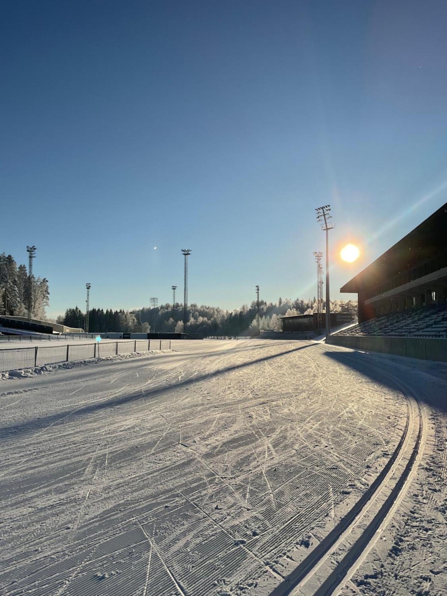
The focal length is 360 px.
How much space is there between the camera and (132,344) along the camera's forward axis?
28.1m

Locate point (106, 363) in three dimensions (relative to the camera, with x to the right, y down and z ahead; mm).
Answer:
(-6311, 3554, 19672)

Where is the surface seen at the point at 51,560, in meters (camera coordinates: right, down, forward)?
(-1.39, 2.13, 2.94)

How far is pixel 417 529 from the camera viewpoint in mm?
3354

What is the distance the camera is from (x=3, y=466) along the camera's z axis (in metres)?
4.93

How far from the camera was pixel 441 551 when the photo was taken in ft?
9.98

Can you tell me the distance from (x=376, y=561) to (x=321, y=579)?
0.55 metres

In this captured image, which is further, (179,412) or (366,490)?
(179,412)

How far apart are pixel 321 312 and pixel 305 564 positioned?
256ft

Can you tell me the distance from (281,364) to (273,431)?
12.7 metres

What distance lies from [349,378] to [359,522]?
1090 cm

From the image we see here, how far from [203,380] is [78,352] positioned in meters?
11.0

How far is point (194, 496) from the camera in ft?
13.2

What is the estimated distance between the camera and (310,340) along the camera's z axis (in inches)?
2341

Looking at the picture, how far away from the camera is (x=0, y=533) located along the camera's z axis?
334 cm

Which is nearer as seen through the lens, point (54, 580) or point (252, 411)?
point (54, 580)

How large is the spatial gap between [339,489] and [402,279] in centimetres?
4318

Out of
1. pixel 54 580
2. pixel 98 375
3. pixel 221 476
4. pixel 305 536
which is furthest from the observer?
pixel 98 375

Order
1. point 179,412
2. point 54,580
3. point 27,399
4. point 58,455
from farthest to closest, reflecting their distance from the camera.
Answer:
point 27,399, point 179,412, point 58,455, point 54,580

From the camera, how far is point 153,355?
26297 mm

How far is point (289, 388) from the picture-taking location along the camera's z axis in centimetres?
1152

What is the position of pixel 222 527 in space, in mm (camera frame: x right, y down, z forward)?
(-7, 2143, 3395)

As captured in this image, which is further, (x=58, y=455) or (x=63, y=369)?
(x=63, y=369)
